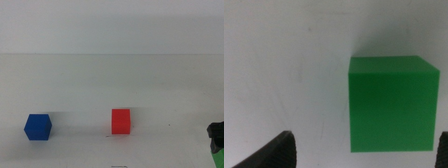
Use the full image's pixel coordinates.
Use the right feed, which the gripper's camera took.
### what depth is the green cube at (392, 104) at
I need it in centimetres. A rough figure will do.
about 13 cm

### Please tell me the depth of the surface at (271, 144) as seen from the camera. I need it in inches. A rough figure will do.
about 4 in

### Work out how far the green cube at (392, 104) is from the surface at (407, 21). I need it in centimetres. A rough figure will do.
about 6 cm

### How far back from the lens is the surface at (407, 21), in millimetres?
about 158 mm

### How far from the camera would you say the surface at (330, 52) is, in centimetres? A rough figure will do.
about 17 cm

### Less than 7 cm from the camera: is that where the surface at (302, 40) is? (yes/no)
no

